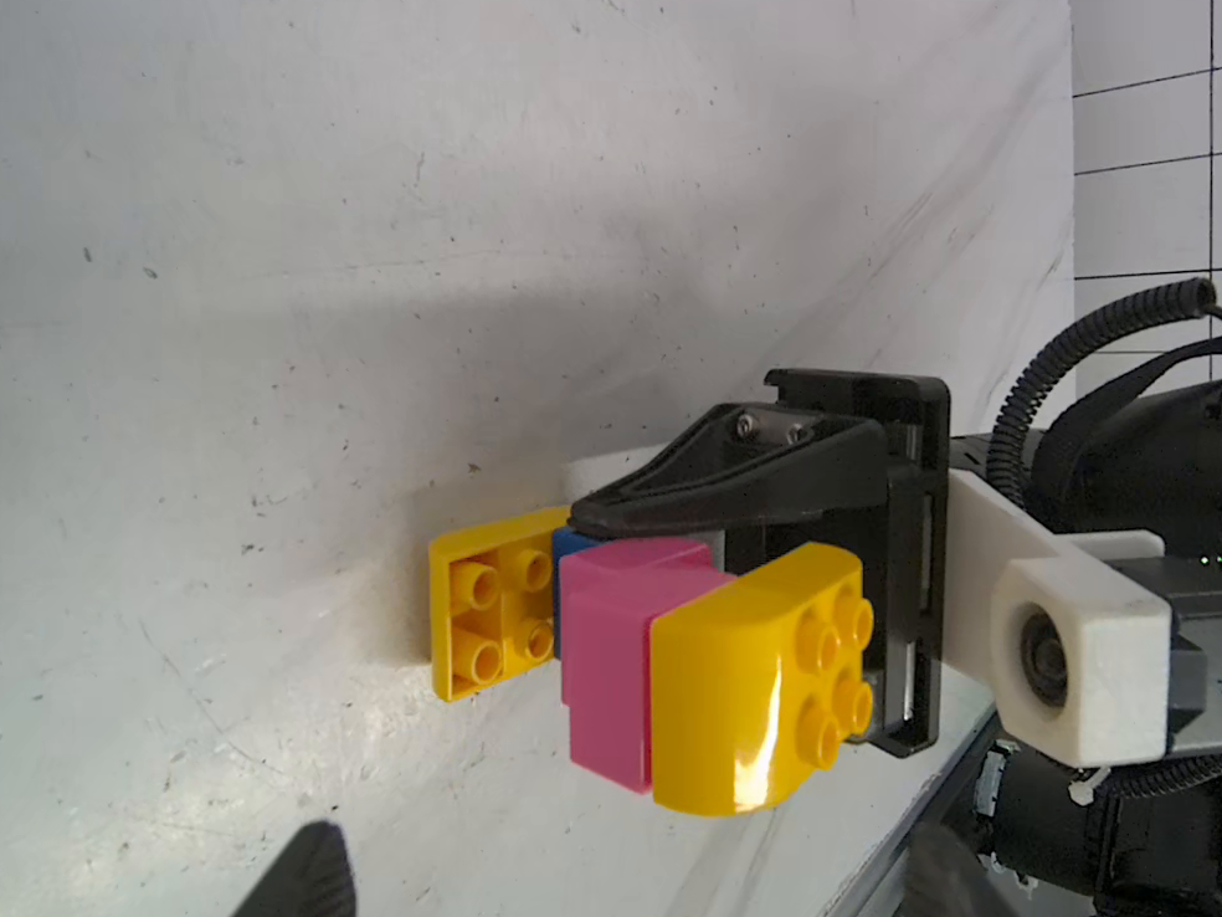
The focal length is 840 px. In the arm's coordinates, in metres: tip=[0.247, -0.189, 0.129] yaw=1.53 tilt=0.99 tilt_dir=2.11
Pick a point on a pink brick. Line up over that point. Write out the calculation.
Pink brick: at (627, 583)
Where the gripper would land: (196, 671)
Gap right in the picture ≈ 0.055 m
Gap up in the picture ≈ 0.015 m
Picture right, in the arm's axes = (cos(yaw), sin(yaw)) = (cos(1.53), sin(1.53)) = (0.041, 0.999)
Picture up, in the arm's axes = (-sin(yaw), cos(yaw)) = (-0.999, 0.041)
Move = gap right · picture right + gap up · picture up = 0.055 · (0.041, 0.999) + 0.015 · (-0.999, 0.041) = (-0.013, 0.056) m
Target = tip + move = (0.247, -0.189) + (-0.013, 0.056) = (0.234, -0.133) m
Length of the move = √((-0.013)² + 0.056²) = 0.057 m
Already lined up (within 0.02 m)? 0.057 ≥ 0.02, so no
